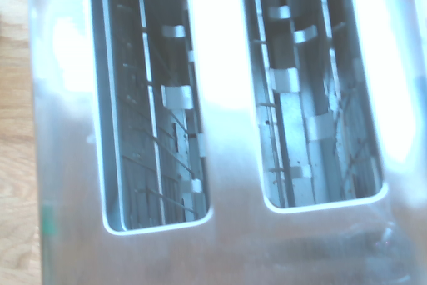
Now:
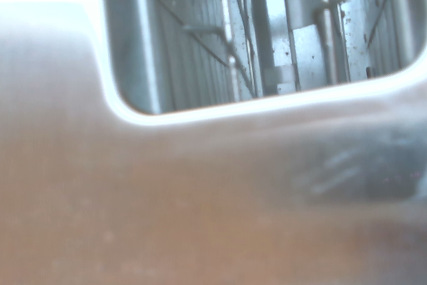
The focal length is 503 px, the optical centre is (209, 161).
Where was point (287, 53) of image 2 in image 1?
[299, 162]
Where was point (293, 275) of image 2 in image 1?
[339, 269]
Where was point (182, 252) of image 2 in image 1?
[296, 261]
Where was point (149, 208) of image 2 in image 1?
[282, 244]
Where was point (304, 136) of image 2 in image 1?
[341, 217]
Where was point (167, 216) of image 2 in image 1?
[290, 247]
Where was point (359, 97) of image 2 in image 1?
[360, 204]
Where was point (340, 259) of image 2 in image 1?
[356, 262]
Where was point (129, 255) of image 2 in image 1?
[274, 262]
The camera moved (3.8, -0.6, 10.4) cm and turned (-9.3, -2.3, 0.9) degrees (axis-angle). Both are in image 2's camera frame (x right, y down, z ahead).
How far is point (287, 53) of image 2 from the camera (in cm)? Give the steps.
Same point in image 1: (299, 162)
Lens distortion: small
Corrected for the turn = (299, 162) rotated by (9.3, 2.3, -0.9) degrees = (321, 78)
Disparity in x = 321 - 287 = 34 px
Pixels from centre = 321 - 209 = 112 px
Depth = (focal length × move right - pixels from centre × move ahead) / disparity = (503 × 3.8 - 112 × 10.4) / 34 = (1911.4 - 1164.8) / 34 = 746.6 / 34 = 22.0 cm
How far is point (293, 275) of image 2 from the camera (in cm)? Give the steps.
Same point in image 1: (339, 269)
Lens distortion: small
Corrected for the turn = (339, 269) rotated by (9.3, 2.3, -0.9) degrees = (359, 184)
Disparity in y = 184 - 275 = -91 px
Pixels from centre = 184 - 161 = 23 px
Depth = (focal length × move down - pixels from centre × move ahead) / disparity = (503 × (-0.6) - 23 × 10.4) / (-91) = (-301.8 - 239.2) / (-91) = -541 / (-91) = 5.9 cm
